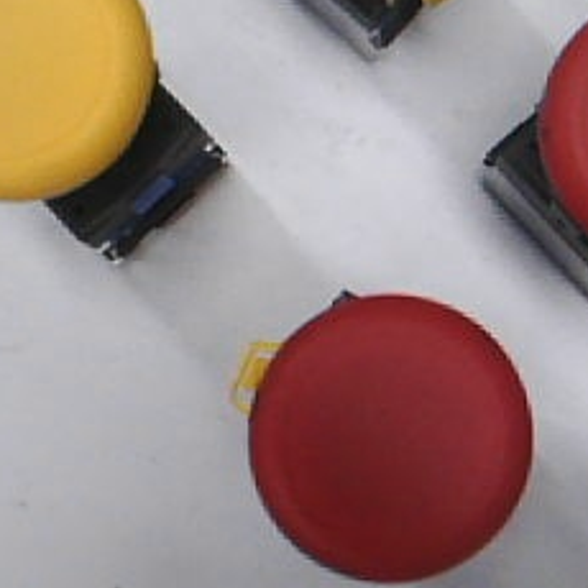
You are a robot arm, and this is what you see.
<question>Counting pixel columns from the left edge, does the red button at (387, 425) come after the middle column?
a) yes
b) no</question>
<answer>a</answer>
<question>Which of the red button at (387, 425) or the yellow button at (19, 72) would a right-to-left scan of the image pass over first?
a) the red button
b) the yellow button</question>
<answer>a</answer>
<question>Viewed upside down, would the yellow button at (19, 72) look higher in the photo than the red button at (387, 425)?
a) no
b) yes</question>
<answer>a</answer>
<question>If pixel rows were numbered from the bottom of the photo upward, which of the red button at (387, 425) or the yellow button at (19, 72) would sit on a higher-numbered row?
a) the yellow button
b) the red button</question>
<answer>a</answer>
